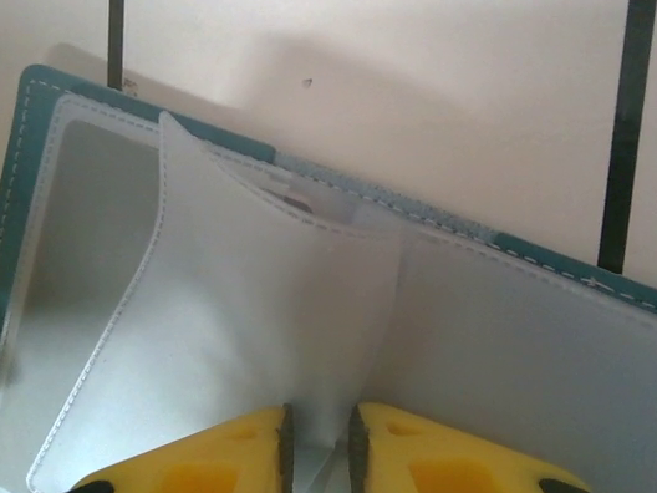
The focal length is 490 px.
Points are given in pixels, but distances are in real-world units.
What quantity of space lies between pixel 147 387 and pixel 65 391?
0.022 metres

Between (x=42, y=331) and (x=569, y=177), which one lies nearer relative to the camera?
(x=569, y=177)

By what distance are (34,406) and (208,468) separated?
61 mm

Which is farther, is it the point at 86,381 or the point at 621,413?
the point at 86,381

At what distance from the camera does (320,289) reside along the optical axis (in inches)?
3.35

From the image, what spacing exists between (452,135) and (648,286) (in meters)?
0.041

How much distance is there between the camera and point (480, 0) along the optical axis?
0.085 metres

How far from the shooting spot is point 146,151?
3.71 inches

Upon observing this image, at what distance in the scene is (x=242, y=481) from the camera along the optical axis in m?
0.064

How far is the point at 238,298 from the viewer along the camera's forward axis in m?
0.088

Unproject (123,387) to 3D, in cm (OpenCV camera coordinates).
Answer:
(-4.1, 2.9, 9.8)

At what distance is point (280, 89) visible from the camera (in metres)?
0.096

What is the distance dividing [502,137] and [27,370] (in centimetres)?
10.9

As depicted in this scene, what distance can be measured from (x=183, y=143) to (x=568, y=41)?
0.069 m

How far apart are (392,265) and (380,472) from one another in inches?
1.32

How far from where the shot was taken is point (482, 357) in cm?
8.3

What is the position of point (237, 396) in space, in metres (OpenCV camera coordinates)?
(-0.017, 0.028, 0.091)

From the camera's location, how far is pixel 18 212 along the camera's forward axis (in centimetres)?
10.5

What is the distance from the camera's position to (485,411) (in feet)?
0.276

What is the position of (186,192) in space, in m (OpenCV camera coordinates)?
(-0.027, -0.010, 0.091)
